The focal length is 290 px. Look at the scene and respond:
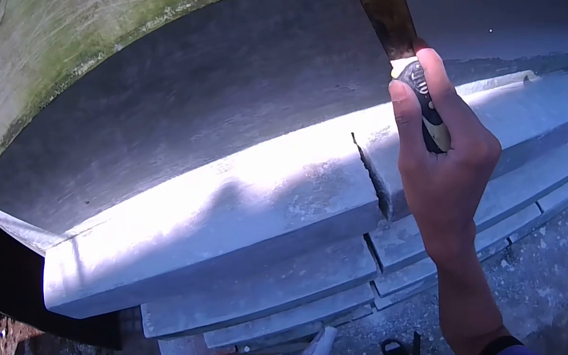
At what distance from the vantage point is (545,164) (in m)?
0.441

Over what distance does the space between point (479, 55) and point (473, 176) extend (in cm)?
17.7

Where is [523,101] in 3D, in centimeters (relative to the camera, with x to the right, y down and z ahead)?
(29.5, -10.2, 25.8)

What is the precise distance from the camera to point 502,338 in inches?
8.61

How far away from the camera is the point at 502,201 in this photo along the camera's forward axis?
17.76 inches

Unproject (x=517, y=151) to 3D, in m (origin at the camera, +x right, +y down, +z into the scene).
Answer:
(0.261, -0.032, 0.245)

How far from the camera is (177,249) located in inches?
10.98

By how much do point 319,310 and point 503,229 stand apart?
574 mm

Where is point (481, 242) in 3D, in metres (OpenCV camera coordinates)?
(0.548, 0.186, 0.653)

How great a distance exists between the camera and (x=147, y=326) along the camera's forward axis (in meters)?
0.519

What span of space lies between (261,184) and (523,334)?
162.2cm

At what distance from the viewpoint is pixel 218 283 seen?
20.96 inches

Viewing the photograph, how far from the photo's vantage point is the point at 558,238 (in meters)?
1.109

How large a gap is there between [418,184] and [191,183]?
242 mm

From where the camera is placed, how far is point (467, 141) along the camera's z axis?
157 mm

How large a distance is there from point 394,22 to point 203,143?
20.1 cm

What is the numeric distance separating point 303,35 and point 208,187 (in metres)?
0.185

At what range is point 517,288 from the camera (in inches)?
43.21
